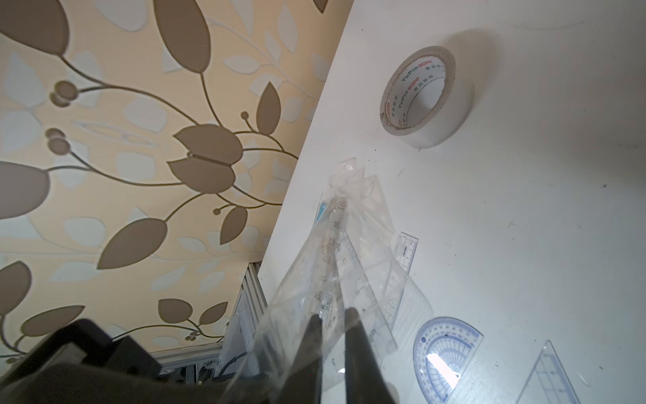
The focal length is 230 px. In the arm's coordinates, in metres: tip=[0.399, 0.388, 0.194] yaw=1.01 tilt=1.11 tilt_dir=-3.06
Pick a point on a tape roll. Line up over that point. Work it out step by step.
Tape roll: pixel (427, 100)
Spot straight below the gripper: (486, 304)
Gap right in the image ≈ -0.023 m
Gap up in the image ≈ 0.231 m
Image right, in the arm's axes = (cos(yaw), sin(yaw)) = (cos(1.01), sin(1.01)) = (0.532, 0.847)
Image up, in the arm's axes = (-sin(yaw), cos(yaw)) = (-0.847, 0.532)
Move = gap right × image right + gap up × image up = -0.023 × (0.532, 0.847) + 0.231 × (-0.847, 0.532) = (-0.208, 0.103) m
Goal = tip + move = (0.399, 0.388) + (-0.208, 0.103) = (0.191, 0.491) m
Distance to move = √((-0.208)² + 0.103²) = 0.232 m
Already lined up (within 0.02 m)? 0.232 ≥ 0.02, so no
